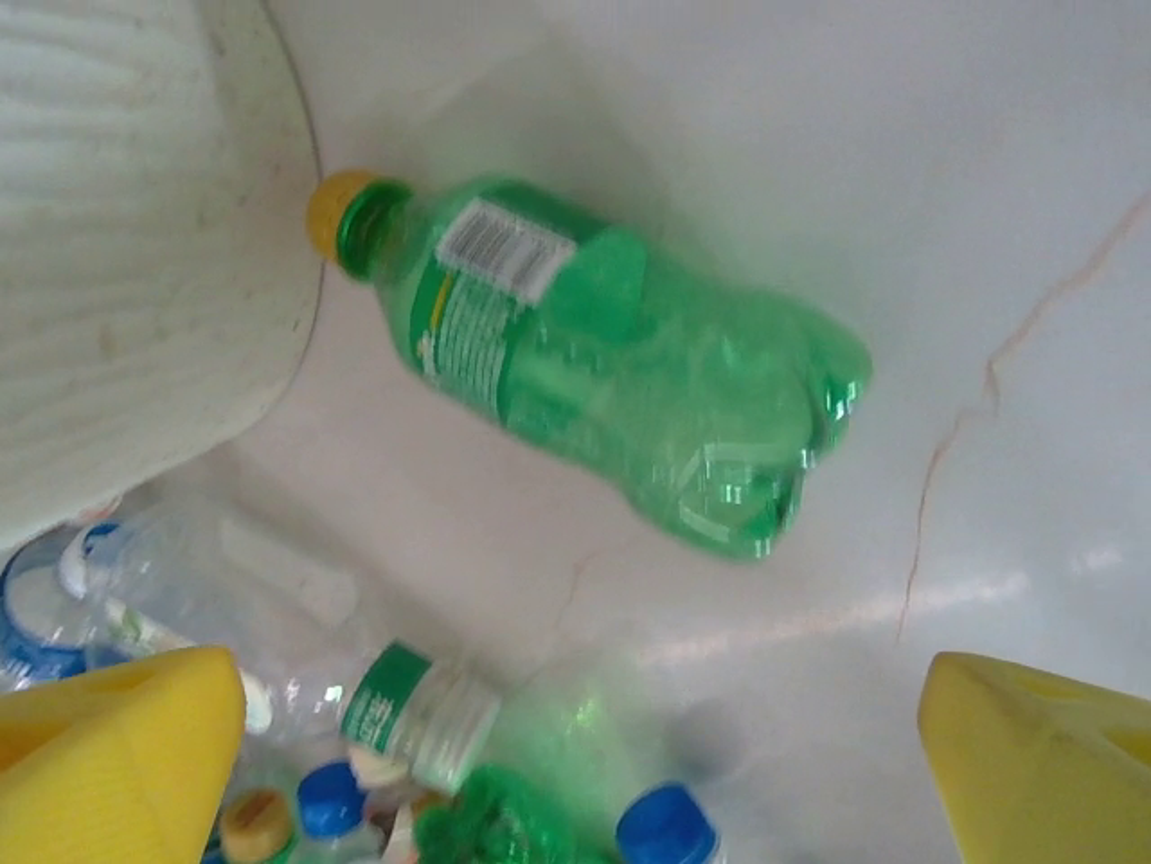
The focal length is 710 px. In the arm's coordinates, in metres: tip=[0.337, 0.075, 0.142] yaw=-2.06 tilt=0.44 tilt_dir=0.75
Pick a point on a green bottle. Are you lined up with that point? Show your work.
Green bottle: pixel (696, 391)
Where the gripper would land: (708, 497)
Offset right in the picture ≈ -0.004 m
Offset up in the picture ≈ 0.023 m
Picture right, in the arm's axes = (cos(yaw), sin(yaw)) = (cos(-2.06), sin(-2.06)) = (-0.470, -0.883)
Picture up, in the arm's axes = (-sin(yaw), cos(yaw)) = (0.883, -0.470)
Move = offset right * picture right + offset up * picture up = -0.004 * (-0.470, -0.883) + 0.023 * (0.883, -0.470) = (0.022, -0.007) m
Target = tip + move = (0.337, 0.075) + (0.022, -0.007) = (0.359, 0.068) m
Distance to move = sqrt(0.022^2 + (-0.007)^2) = 0.023 m
Lined up (within 0.02 m)? 0.023 >= 0.02, so no
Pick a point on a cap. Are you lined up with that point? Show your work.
Cap: pixel (666, 828)
Where the gripper would land: (708, 497)
Offset right in the picture ≈ -0.014 m
Offset up in the picture ≈ -0.134 m
Picture right, in the arm's axes = (cos(yaw), sin(yaw)) = (cos(-2.06), sin(-2.06)) = (-0.470, -0.883)
Picture up, in the arm's axes = (-sin(yaw), cos(yaw)) = (0.883, -0.470)
Move = offset right * picture right + offset up * picture up = -0.014 * (-0.470, -0.883) + (-0.134) * (0.883, -0.470) = (-0.112, 0.075) m
Target = tip + move = (0.337, 0.075) + (-0.112, 0.075) = (0.225, 0.150) m
Distance to move = sqrt((-0.112)^2 + 0.075^2) = 0.135 m
Lined up (within 0.02 m)? 0.135 >= 0.02, so no
